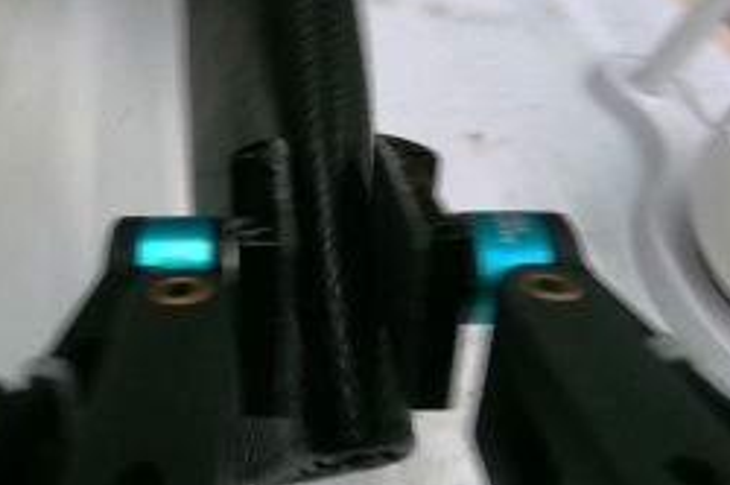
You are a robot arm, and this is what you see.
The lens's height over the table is 21.1 cm.
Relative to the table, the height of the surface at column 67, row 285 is 0.0 cm.
